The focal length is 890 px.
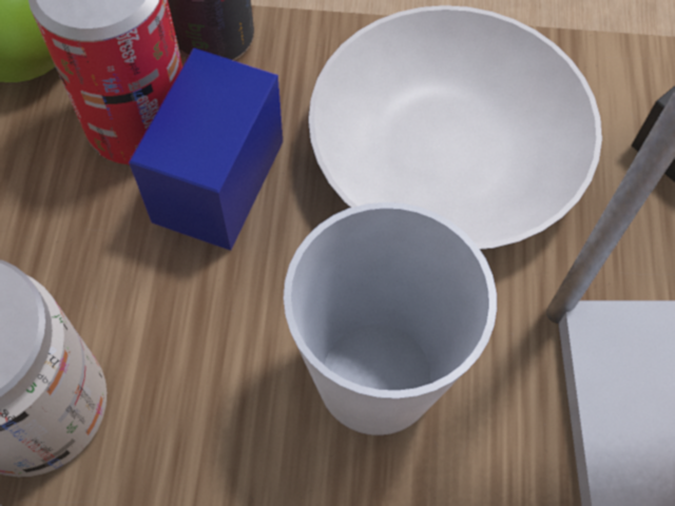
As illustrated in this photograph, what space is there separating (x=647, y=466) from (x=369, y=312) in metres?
0.159

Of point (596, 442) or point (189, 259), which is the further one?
point (189, 259)

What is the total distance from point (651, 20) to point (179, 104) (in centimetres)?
156.2

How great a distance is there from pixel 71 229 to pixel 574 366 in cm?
29.2

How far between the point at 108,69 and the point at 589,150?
0.876 feet

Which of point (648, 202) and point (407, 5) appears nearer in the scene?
point (648, 202)

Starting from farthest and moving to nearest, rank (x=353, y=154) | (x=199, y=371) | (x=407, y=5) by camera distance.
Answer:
(x=407, y=5)
(x=353, y=154)
(x=199, y=371)

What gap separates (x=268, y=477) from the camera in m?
0.452

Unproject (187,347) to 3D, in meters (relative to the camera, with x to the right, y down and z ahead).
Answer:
(-0.082, 0.051, 0.483)

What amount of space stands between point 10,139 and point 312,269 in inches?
9.65

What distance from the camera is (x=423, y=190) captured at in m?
0.523

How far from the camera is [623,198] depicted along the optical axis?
0.370 meters

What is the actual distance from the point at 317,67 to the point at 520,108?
13.0 centimetres

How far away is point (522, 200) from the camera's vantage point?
20.23 inches

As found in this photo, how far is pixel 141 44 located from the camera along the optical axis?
442 millimetres

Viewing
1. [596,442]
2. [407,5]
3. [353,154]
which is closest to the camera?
[596,442]

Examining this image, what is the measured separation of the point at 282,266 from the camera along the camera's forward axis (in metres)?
0.505

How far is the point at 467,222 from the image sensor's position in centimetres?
50.9

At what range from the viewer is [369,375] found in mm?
472

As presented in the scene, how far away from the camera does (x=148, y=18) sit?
433mm

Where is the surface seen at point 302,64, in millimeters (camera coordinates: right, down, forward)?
(-23, -121, 567)

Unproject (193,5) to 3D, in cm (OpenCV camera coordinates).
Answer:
(-8.3, -14.3, 51.2)
